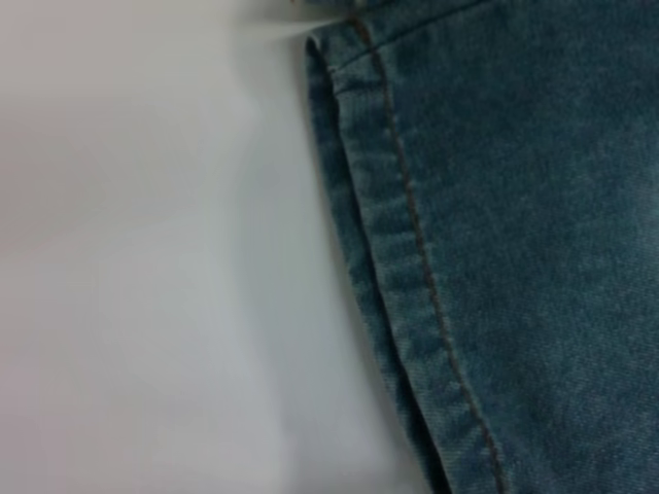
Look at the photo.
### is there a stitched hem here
Yes

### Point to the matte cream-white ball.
Not in the image

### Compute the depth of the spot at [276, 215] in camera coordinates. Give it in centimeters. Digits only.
19.2

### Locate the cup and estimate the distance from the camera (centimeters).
Can't see any cup

